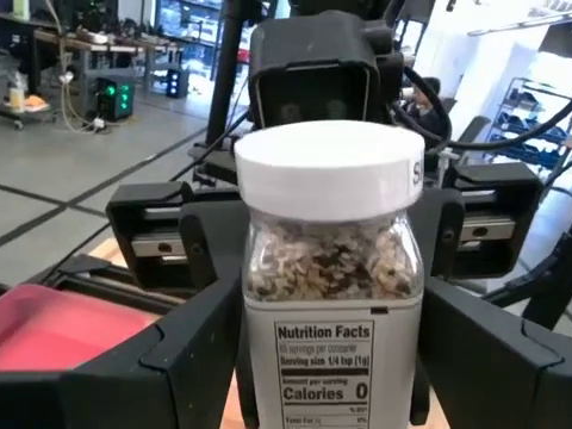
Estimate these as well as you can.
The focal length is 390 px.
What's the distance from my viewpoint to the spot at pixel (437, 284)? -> It's roughly 3.7 inches from the lens.
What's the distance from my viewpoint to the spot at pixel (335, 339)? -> It's roughly 3.5 inches from the lens.
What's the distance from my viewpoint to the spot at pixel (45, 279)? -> It's roughly 23.8 inches from the lens.
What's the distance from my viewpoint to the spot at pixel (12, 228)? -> It's roughly 84.8 inches from the lens.
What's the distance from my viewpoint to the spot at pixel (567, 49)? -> It's roughly 173.2 inches from the lens.
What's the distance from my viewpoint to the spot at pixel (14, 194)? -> It's roughly 98.5 inches from the lens.
